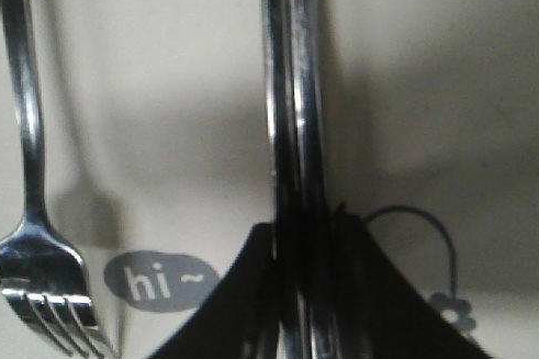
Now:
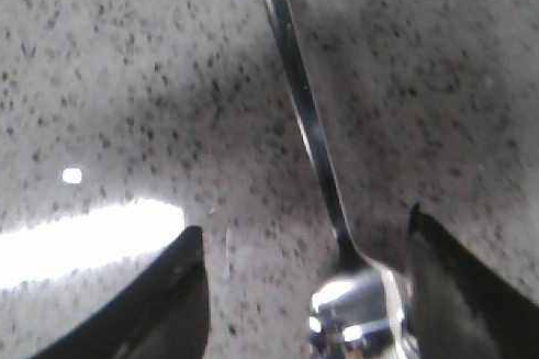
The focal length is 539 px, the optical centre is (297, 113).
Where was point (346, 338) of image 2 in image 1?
out of view
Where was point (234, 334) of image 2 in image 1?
out of view
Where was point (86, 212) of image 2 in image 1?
out of view
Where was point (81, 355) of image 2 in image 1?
on the gripper
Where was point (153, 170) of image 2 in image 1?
out of view
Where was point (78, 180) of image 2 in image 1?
out of view
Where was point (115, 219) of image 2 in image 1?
out of view
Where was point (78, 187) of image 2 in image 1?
out of view
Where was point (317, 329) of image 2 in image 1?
out of view
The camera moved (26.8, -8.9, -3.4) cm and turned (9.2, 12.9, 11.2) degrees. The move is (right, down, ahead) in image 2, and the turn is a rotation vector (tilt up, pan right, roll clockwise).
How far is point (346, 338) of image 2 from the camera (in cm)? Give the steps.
In image 1: out of view, so can't triangulate
Depth ~ 16.6 cm
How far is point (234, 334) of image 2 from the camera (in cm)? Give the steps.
In image 1: out of view, so can't triangulate
Depth ~ 16.5 cm
